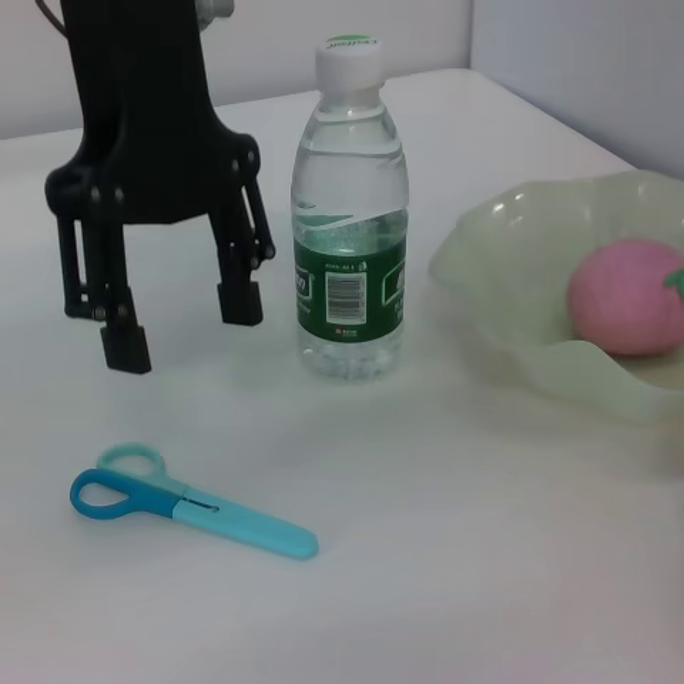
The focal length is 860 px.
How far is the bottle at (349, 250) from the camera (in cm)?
44.8
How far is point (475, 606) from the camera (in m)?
0.35
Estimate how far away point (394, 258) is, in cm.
44.2
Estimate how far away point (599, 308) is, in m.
0.46
